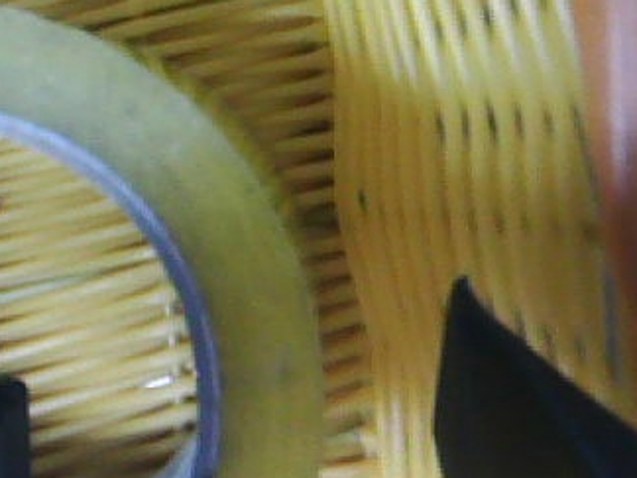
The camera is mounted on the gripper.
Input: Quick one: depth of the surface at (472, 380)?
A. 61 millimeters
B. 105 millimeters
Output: B. 105 millimeters
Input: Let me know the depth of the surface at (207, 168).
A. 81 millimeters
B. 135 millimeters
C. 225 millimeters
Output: B. 135 millimeters
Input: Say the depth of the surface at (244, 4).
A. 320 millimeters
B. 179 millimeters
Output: B. 179 millimeters
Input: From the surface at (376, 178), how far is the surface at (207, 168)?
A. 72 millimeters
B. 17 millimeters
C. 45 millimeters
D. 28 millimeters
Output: C. 45 millimeters
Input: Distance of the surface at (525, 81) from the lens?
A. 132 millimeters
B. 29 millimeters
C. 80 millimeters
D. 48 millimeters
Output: A. 132 millimeters
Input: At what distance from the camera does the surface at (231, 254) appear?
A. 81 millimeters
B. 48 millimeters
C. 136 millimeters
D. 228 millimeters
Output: C. 136 millimeters
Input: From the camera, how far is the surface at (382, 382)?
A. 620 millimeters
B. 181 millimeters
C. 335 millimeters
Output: B. 181 millimeters
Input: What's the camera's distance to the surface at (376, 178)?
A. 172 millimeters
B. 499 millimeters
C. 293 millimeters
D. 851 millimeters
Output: A. 172 millimeters
